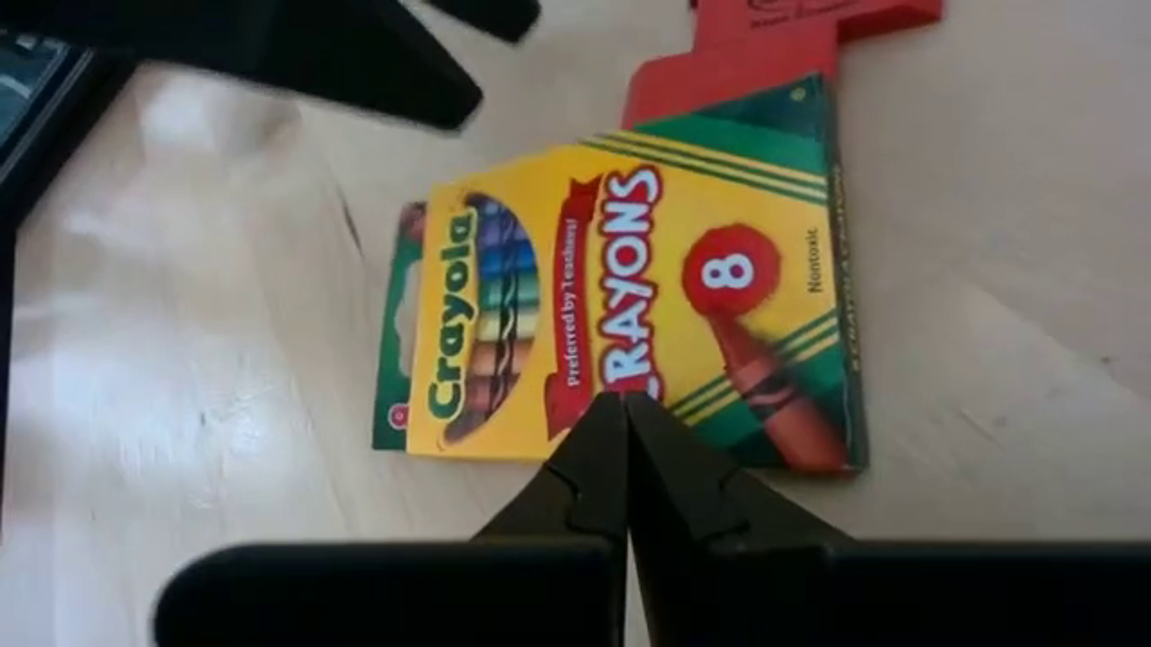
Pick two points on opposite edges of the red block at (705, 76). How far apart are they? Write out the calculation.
Physical size ≈ 4.2 cm
Edge pixels: (629, 95), (837, 45)
Size in the image = √((837 - 629)² + (95 - 45)²) = 214 px
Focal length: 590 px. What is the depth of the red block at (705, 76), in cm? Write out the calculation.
Distance = focal length · physical size / size in the image = 590 · 4.2 / 214 = 11.6 cm
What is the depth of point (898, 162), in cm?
10.3
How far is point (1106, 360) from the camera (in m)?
0.081
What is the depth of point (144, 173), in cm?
27.7
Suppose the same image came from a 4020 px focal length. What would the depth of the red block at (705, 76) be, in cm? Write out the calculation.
Distance = focal length · physical size / size in the image = 4020 · 4.2 / 214 = 78.9 cm
